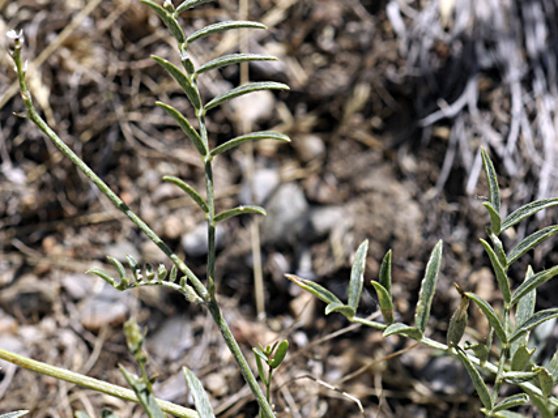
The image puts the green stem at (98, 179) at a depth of 22.6 centimetres.
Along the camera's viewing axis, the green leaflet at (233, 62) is 23.6 centimetres out.
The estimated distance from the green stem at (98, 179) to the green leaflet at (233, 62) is 3.4 centimetres.
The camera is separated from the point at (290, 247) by 37.1 centimetres.
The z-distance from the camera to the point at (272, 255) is 37.1 centimetres.
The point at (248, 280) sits 36.7 centimetres from the camera.
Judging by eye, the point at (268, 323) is 35.9 centimetres from the camera.
